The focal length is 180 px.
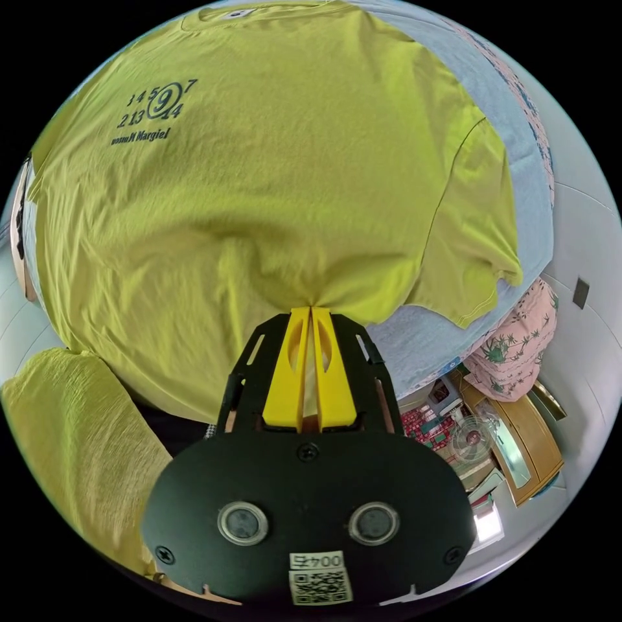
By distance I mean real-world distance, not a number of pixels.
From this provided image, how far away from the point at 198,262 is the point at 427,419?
6.759 ft

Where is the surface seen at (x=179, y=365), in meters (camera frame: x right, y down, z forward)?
(-0.187, 0.069, 0.209)

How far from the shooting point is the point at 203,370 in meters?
0.220

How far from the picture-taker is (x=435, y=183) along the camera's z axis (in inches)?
5.19

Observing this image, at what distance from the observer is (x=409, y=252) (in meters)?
0.169

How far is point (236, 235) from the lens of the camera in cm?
14.3

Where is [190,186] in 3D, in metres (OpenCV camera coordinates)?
(-0.106, -0.113, 0.112)

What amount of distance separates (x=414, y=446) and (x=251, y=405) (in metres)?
0.059

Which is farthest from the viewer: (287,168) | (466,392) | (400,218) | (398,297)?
(466,392)

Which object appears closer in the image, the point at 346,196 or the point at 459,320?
the point at 346,196

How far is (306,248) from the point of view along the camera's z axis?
15.8 cm

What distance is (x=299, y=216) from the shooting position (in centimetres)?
14.2

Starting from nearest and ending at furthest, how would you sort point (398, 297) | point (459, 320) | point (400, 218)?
point (400, 218) < point (398, 297) < point (459, 320)

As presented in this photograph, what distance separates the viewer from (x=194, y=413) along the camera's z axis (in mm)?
284

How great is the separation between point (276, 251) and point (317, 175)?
0.076 metres

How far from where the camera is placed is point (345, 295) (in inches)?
7.35

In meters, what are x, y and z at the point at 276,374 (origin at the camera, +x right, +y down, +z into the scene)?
(-0.015, 0.025, 0.074)

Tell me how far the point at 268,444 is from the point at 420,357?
0.312m

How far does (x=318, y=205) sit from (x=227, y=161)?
0.089 metres

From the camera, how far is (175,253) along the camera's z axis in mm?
140

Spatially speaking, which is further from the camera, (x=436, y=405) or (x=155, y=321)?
(x=436, y=405)

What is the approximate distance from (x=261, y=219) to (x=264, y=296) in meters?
0.073

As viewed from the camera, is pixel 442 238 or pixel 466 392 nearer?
pixel 442 238
